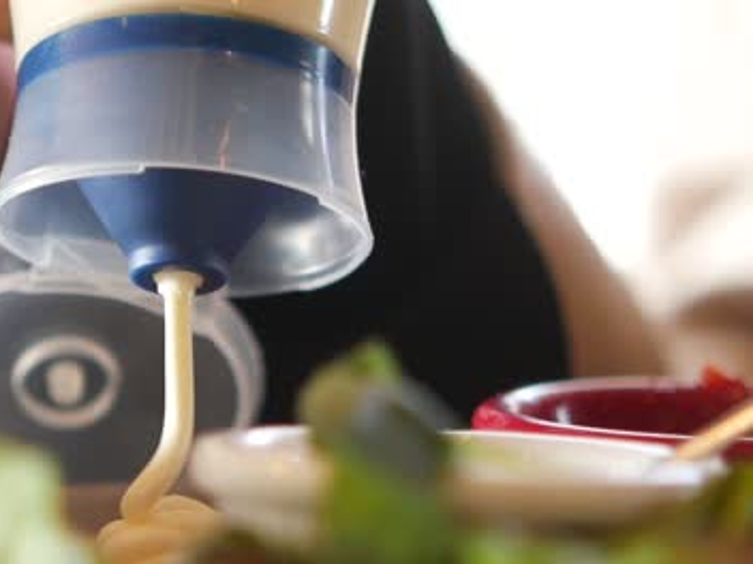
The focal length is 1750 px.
Q: Quick one: depth of the blue ring on bottle at pixel <189, 39>?
A: 0.267 metres or so.
Q: If I'm looking through this camera, how far away is the point at <640, 118>?
A: Maybe 0.378 metres.
Q: i need the depth for the point at <696, 56>
A: It's about 0.367 metres away.
Q: Say the depth of the point at <576, 71>.
A: It's roughly 0.388 metres from the lens.
Q: Tell me the distance between the camera and the point at <131, 208>.
A: 0.274 metres from the camera.
